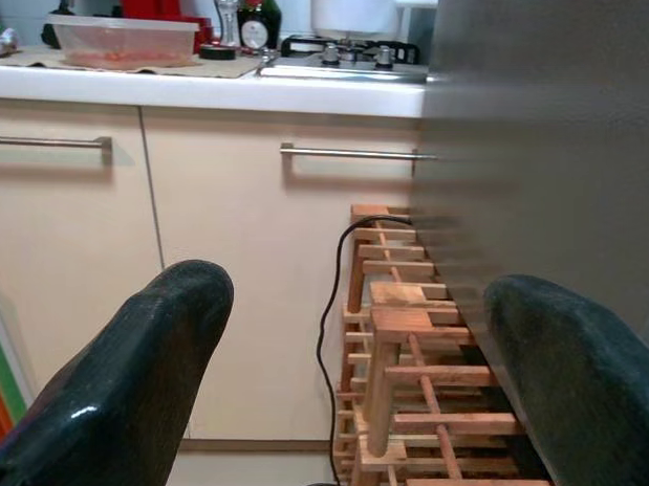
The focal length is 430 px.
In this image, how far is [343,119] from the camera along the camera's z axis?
0.572m

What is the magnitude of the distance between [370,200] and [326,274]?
14.1 cm

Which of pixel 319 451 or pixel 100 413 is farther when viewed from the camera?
pixel 319 451

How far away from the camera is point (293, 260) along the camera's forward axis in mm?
667

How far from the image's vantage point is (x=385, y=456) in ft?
1.484

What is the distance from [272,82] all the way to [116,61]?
0.734 ft

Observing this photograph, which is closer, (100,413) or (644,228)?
(100,413)

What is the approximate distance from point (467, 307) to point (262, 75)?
417 millimetres

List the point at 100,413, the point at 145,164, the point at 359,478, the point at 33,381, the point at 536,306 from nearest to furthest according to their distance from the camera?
the point at 100,413 < the point at 536,306 < the point at 359,478 < the point at 145,164 < the point at 33,381

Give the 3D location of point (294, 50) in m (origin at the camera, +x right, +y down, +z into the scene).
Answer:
(-0.059, -0.373, 0.823)

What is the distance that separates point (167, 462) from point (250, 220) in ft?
1.882

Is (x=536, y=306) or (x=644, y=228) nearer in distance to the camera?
(x=536, y=306)

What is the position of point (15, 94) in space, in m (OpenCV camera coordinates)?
(-0.402, -0.193, 0.551)

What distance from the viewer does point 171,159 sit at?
595mm

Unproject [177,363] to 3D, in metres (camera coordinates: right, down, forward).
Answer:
(-0.026, 0.021, 0.074)

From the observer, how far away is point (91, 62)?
568 millimetres

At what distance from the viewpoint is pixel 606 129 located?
202 mm

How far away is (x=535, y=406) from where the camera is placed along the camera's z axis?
0.271 ft

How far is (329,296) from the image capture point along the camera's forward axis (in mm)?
699

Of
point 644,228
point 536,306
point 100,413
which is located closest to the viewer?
point 100,413

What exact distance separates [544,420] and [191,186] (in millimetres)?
594

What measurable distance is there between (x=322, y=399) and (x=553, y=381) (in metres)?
0.789

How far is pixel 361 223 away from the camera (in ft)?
1.950
